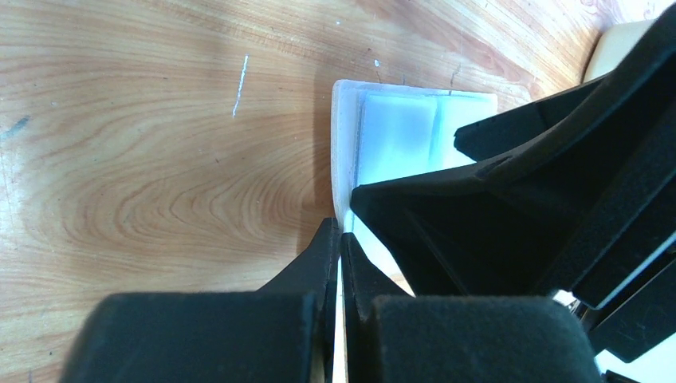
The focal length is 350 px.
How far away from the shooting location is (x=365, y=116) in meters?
0.157

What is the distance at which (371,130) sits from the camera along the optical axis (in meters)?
0.163

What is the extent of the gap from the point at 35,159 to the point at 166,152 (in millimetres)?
33

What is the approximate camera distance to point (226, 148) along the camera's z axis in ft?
0.417

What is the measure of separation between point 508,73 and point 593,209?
224 mm

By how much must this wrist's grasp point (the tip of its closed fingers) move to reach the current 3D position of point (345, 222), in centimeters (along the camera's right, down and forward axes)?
(0.1, -0.7, 0.4)

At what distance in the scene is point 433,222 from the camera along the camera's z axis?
0.373 feet

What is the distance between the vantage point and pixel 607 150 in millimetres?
64

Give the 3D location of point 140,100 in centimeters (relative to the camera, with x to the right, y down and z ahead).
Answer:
(-6.3, -2.9, 10.6)

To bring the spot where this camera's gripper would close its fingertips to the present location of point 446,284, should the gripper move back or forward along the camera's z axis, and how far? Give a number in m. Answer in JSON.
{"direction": "back", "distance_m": 0.030}

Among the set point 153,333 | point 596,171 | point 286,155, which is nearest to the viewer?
point 153,333

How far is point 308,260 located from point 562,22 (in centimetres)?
31.8

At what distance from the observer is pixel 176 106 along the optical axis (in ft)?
0.370

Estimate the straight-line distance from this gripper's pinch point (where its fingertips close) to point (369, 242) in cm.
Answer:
3.0

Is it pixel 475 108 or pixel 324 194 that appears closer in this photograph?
pixel 324 194

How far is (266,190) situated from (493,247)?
0.088 metres

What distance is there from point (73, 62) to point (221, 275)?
0.085 m

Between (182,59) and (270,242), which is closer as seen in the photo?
(182,59)

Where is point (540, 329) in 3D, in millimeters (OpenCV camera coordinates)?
(19, 13, 34)

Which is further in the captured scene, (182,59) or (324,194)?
(324,194)

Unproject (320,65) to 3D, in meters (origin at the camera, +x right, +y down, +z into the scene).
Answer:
(-0.010, -0.055, 0.145)

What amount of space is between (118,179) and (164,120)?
0.024 metres

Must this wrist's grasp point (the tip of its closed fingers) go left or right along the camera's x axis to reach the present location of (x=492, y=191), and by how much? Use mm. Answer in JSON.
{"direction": "right", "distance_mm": 39}

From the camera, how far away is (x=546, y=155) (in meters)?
0.070

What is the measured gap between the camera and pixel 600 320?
9.2 centimetres

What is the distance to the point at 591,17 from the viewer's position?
0.331 meters

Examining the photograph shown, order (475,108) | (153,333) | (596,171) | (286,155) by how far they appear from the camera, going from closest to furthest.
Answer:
(153,333)
(596,171)
(286,155)
(475,108)
